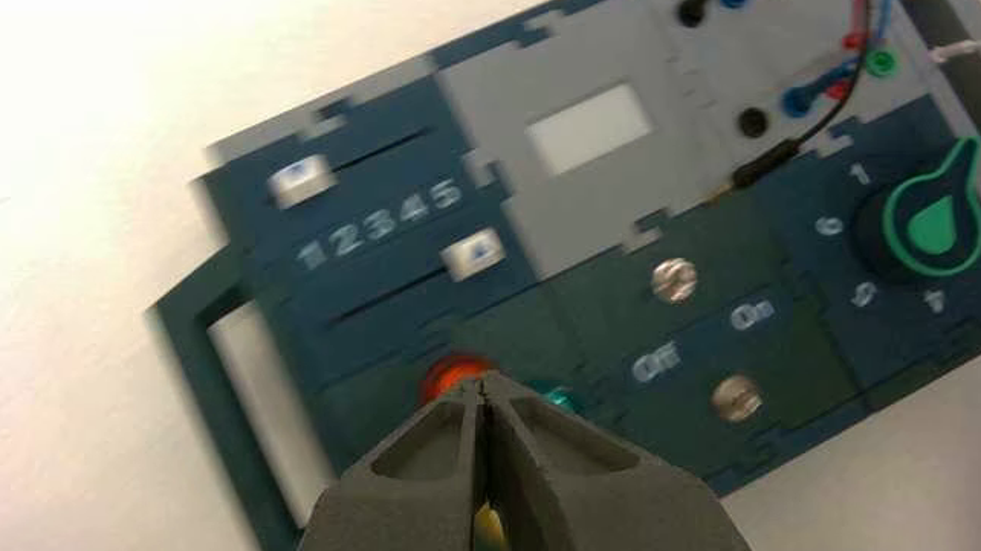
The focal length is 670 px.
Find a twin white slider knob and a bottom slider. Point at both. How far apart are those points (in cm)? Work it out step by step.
Twin white slider knob: at (297, 179), depth ≈ 25.9 cm
Bottom slider: at (474, 255), depth ≈ 26.5 cm
Difference across the image ≈ 7.6 cm
Depth difference = 26.5 − 25.9 = 0.6 cm
Total distance = √(difference across the image² + depth difference²) = √(7.6² + 0.6²) = 7.6 cm
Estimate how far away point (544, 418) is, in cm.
10.8
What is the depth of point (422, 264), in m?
0.27
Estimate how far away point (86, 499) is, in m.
0.33
